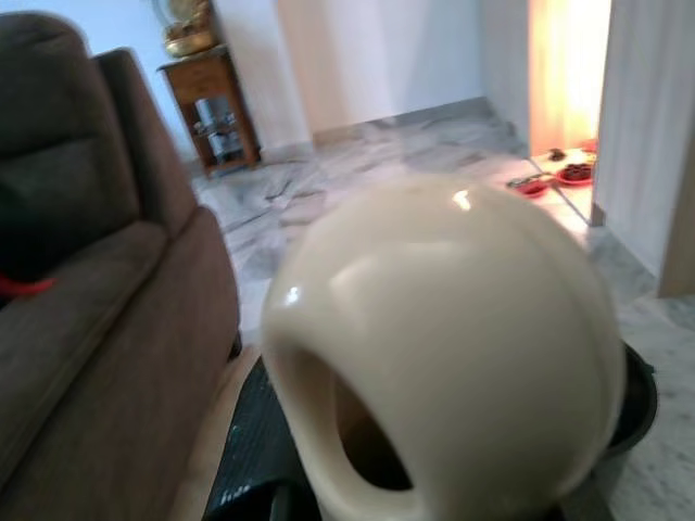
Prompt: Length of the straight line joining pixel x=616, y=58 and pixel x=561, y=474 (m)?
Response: approximately 1.393 m

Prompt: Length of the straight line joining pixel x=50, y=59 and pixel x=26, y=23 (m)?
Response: approximately 0.072 m

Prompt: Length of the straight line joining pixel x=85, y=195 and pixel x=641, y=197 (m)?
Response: approximately 1.294 m

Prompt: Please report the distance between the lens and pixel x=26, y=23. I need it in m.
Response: approximately 0.796 m

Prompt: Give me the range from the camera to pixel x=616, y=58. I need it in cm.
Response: approximately 114.7 cm

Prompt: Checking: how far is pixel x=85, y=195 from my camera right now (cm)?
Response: approximately 82.9 cm

